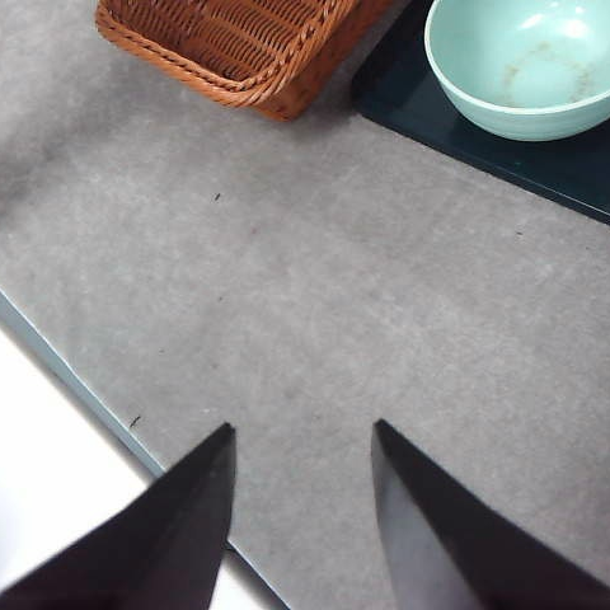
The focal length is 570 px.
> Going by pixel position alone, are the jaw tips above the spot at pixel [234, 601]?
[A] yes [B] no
[A] yes
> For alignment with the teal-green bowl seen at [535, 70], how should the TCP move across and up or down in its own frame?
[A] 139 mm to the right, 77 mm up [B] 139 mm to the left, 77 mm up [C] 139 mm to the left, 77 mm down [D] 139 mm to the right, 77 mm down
[A] 139 mm to the right, 77 mm up
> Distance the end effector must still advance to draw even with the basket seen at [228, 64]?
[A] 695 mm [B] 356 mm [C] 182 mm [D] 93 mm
[B] 356 mm
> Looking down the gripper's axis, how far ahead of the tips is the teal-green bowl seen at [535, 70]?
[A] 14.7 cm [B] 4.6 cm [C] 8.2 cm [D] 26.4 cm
[D] 26.4 cm
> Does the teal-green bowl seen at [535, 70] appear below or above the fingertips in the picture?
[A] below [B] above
[B] above
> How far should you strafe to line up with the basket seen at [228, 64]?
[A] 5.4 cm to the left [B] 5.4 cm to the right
[A] 5.4 cm to the left
